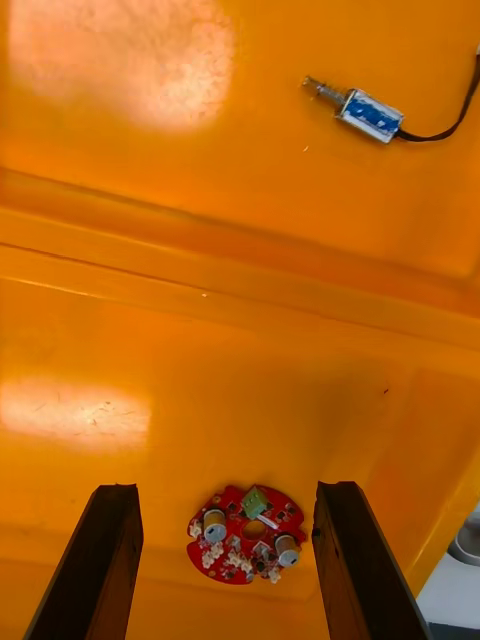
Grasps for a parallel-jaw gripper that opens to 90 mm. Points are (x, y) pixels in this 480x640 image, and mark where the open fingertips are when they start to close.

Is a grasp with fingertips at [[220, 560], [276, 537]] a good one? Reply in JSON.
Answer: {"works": false, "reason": "too_narrow"}

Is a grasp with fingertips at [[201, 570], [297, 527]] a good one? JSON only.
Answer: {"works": true}

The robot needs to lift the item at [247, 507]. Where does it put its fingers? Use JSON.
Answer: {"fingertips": [[173, 532], [277, 497]]}

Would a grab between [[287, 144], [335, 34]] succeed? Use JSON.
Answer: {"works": false, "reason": "slips"}

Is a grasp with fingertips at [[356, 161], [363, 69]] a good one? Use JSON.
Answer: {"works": true}

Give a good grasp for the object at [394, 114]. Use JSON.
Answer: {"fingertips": [[333, 144], [372, 72]]}

